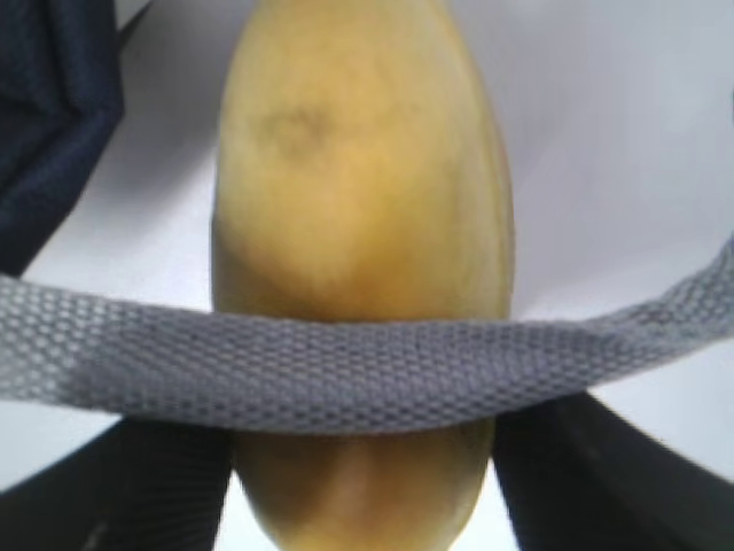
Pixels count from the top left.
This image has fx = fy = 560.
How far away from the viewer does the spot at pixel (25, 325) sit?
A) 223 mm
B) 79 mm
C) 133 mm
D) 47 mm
B) 79 mm
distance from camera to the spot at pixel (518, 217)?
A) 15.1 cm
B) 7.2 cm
A) 15.1 cm
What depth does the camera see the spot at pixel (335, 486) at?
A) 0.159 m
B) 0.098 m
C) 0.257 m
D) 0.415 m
B) 0.098 m
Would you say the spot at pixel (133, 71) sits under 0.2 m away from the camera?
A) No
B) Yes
B) Yes
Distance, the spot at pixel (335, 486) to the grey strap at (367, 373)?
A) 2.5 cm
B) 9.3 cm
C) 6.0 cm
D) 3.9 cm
A) 2.5 cm
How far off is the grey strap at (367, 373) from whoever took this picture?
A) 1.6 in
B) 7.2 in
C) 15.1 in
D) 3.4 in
D) 3.4 in
